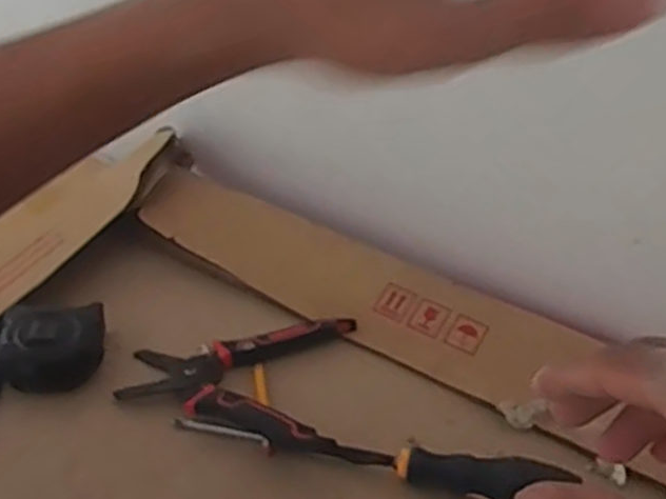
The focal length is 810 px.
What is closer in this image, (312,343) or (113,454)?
(113,454)

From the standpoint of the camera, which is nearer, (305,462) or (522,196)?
(305,462)

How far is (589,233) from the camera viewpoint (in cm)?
58.6

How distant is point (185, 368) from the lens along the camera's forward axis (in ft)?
1.832

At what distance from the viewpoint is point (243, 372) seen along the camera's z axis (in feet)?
1.872

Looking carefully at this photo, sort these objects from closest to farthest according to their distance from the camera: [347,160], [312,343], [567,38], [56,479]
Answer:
[567,38], [56,479], [312,343], [347,160]

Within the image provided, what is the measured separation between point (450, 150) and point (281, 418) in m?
0.253

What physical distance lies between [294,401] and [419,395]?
88 mm

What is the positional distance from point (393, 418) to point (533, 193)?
0.196 m

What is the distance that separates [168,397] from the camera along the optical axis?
544mm

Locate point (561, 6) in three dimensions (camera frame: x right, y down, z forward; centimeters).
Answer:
(6.1, -6.6, 22.1)

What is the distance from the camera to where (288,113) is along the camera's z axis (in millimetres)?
704

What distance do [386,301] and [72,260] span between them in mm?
244

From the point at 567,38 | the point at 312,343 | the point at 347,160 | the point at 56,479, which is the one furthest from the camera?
the point at 347,160

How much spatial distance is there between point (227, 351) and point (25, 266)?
17.4 cm

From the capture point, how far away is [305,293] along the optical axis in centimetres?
63.0

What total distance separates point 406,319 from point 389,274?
1.67 inches

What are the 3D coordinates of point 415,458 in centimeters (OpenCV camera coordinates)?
(5.1, 12.9, 49.9)

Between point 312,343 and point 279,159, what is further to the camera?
point 279,159

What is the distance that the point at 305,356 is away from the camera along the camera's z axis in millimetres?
590

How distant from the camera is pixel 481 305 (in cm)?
59.1

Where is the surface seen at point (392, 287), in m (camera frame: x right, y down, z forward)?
(0.045, 0.029, 0.617)

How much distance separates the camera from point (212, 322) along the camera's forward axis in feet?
2.023
